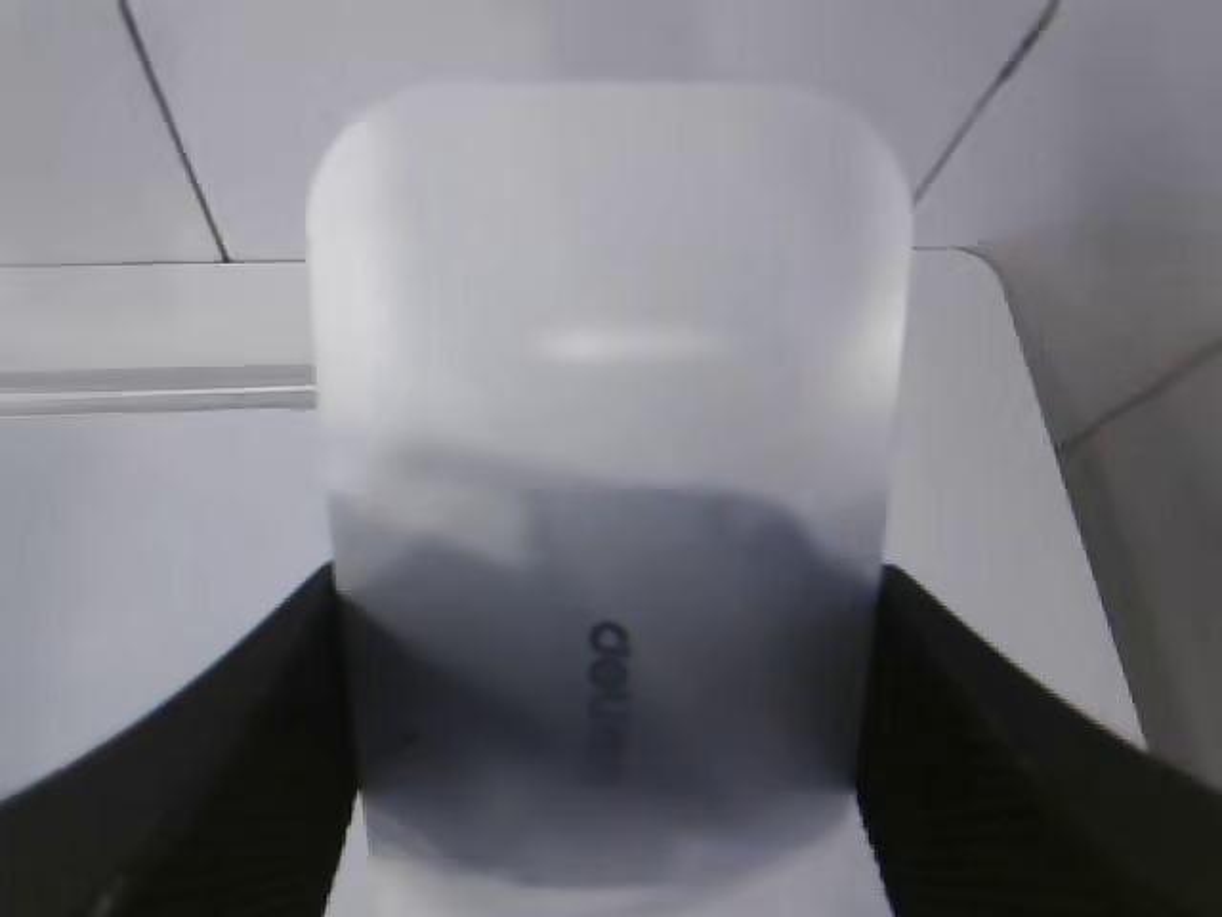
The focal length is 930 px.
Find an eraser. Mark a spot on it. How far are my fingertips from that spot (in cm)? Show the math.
Where the fingertips would meet: at (606, 620), depth ≈ 12.1 cm
Eraser: at (610, 438), depth ≈ 9.6 cm
Ahead = object depth - fingertip depth = 9.6 - 12.1 = -2.5 cm
Right of the fingertips ≈ 0.1 cm
Down from the fingertips ≈ -2.4 cm
Distance = √(ahead² + right² + down²) = √((-2.5)² + 0.1² + (-2.4)²) = 3.5 cm
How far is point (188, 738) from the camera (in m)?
0.079
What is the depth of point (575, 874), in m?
0.112
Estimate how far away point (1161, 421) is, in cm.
57.2
